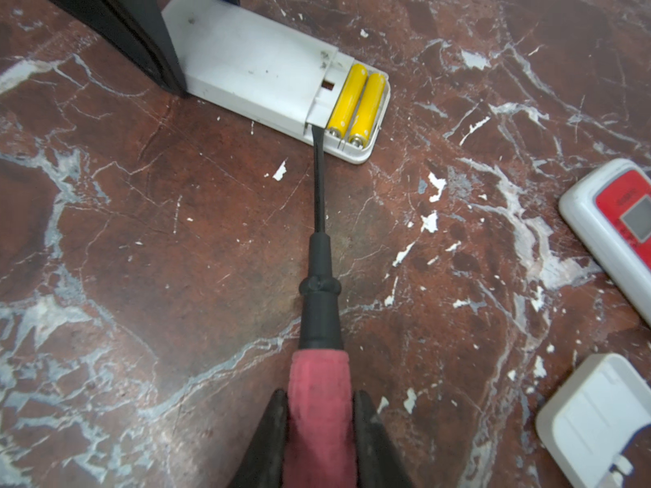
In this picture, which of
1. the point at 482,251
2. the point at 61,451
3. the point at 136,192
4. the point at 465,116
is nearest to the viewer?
the point at 61,451

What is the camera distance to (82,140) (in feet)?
0.430

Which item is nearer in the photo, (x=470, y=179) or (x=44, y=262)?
(x=44, y=262)

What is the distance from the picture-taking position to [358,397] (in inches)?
3.42

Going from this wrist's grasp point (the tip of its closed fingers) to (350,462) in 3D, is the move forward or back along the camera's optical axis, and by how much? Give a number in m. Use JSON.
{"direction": "back", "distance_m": 0.020}

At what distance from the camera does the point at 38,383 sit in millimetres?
101

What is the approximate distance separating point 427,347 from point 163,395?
4.49 inches

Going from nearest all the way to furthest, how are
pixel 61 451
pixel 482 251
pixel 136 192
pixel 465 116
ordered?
pixel 61 451, pixel 136 192, pixel 482 251, pixel 465 116

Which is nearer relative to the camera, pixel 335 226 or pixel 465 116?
pixel 335 226

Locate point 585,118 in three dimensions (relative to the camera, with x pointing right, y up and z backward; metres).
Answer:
(0.176, 0.080, -0.194)

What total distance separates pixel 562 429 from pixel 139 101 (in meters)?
0.252

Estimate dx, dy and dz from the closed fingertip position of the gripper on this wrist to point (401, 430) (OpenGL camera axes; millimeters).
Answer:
(36, -23, -23)

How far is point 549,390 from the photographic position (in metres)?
0.134

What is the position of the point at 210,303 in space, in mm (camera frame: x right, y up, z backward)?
(-51, -25, -119)

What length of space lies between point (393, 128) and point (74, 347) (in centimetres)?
18.3

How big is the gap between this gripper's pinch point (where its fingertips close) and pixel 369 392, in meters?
0.036

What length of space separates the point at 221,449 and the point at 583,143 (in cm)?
26.2

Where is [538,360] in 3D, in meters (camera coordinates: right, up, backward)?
(0.104, -0.053, -0.137)

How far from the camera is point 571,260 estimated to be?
0.518 ft

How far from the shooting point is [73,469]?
0.095m

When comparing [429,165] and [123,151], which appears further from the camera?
[429,165]

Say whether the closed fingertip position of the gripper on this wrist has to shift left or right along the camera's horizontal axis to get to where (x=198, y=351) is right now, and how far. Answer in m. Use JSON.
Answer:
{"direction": "left", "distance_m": 0.049}

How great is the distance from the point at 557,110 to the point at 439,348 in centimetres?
17.7

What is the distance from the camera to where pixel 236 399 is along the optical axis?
11.0 cm

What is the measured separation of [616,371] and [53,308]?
0.823ft

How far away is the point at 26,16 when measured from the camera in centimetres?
14.6

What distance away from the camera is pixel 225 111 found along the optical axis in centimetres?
14.9
